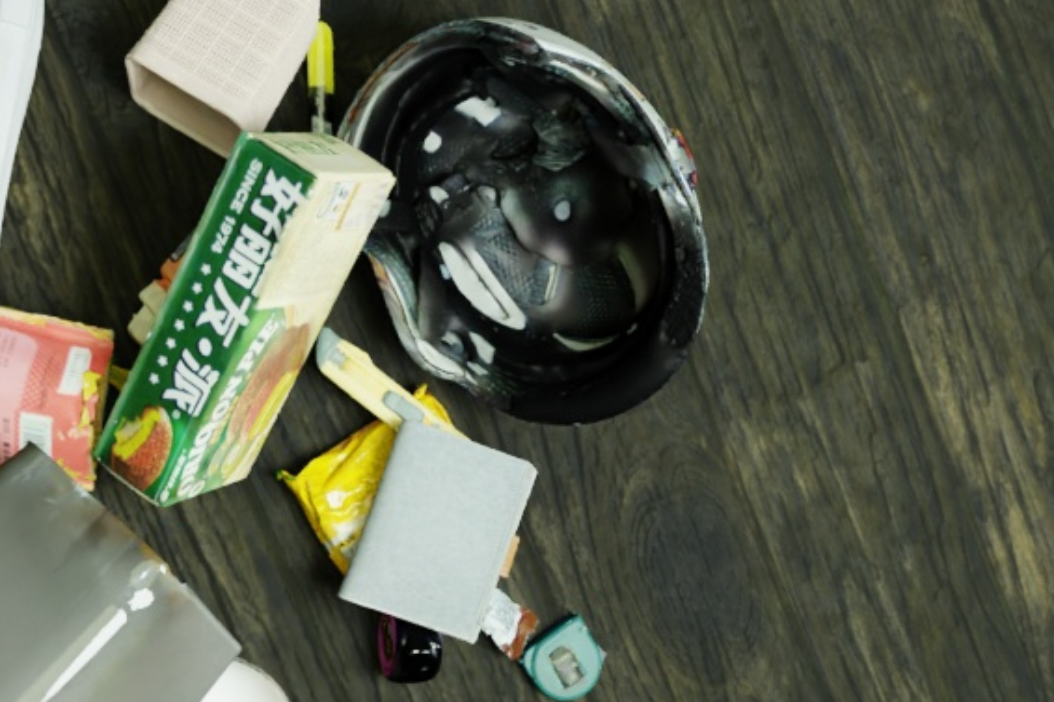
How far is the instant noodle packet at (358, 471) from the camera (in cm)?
119.4
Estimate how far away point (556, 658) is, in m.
1.224
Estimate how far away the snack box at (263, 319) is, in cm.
108.4
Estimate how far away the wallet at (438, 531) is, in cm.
116.2
